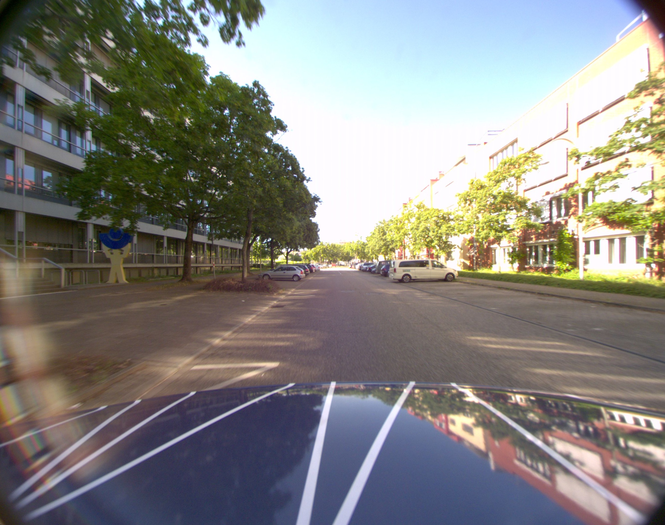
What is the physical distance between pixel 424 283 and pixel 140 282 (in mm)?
20219

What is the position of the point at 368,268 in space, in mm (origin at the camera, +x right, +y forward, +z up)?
(5394, 36362, -587)

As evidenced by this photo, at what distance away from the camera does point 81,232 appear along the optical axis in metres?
17.4

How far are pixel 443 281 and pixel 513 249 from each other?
27.4 ft

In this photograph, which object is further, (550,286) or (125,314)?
(550,286)

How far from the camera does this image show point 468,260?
31.4 metres

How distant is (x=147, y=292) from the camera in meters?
11.7

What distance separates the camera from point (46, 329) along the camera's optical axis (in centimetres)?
544

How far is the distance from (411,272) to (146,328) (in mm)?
16714

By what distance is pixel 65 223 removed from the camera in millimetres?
16192

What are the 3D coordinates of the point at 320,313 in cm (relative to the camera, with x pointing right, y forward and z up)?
(-46, 792, -164)

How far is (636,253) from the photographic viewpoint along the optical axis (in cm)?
1550

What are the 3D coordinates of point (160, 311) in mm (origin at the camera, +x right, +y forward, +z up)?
(-5694, 7659, -1518)

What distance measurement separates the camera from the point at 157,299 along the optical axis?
9807 mm

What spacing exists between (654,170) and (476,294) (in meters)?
12.4

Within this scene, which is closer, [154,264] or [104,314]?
[104,314]

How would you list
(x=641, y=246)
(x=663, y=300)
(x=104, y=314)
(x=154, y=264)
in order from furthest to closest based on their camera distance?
(x=154, y=264) > (x=641, y=246) > (x=663, y=300) > (x=104, y=314)

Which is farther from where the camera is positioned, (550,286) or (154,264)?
(154,264)

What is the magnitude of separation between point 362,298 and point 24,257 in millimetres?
19088

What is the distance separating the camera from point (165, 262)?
79.8ft

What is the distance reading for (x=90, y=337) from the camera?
497cm

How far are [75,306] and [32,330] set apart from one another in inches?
133

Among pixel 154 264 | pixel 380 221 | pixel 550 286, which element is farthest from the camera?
pixel 380 221
